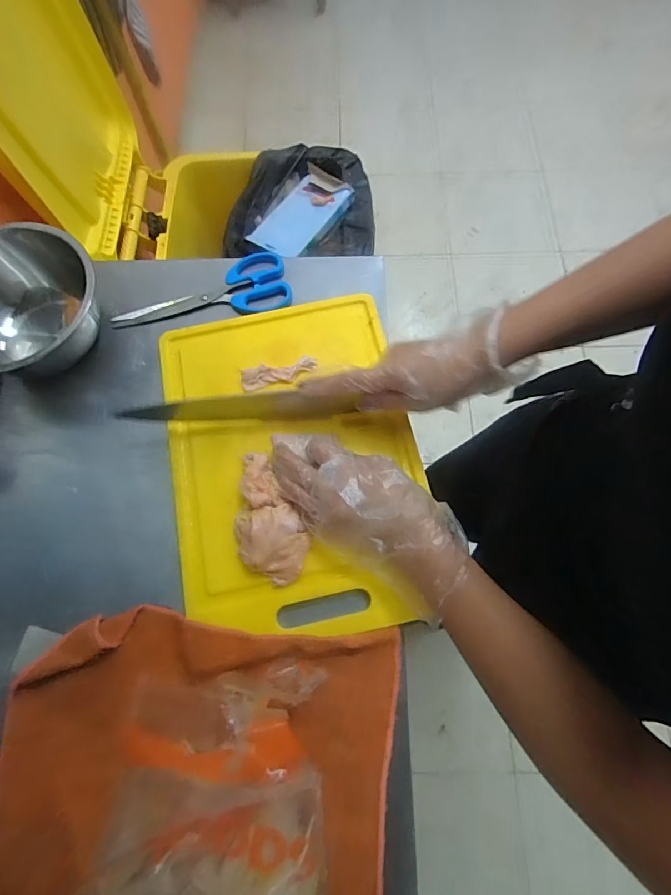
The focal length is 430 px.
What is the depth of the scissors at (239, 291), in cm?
50.8
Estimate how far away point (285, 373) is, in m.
0.448
